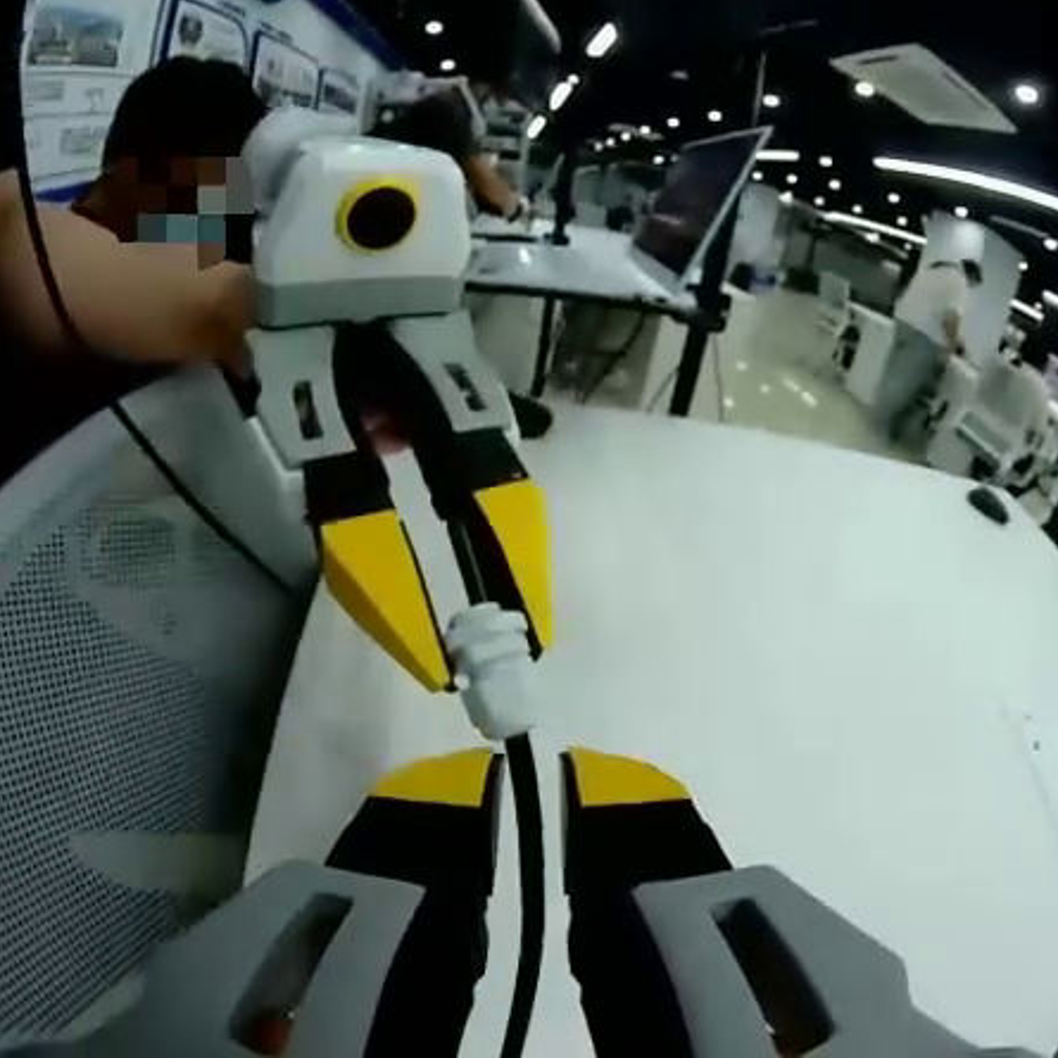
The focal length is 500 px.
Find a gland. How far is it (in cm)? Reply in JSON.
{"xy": [490, 645], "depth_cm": 11.8}
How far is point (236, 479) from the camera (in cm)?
27.1
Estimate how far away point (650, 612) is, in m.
0.332
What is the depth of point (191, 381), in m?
0.243
